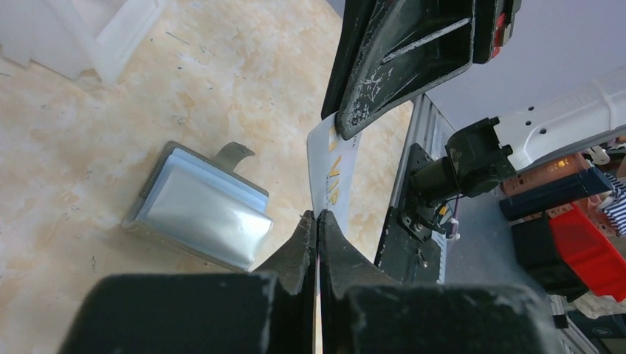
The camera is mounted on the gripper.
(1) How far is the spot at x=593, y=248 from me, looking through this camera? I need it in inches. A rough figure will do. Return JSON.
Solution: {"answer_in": 24}
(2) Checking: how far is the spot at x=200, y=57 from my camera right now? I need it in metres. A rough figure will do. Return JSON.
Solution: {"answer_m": 0.34}
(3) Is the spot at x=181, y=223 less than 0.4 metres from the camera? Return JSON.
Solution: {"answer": true}
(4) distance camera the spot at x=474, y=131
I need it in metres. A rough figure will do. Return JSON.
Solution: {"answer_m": 0.43}
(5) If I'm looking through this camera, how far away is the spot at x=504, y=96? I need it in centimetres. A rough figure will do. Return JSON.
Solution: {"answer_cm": 69}
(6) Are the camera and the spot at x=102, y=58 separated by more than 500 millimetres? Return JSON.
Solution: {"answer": false}
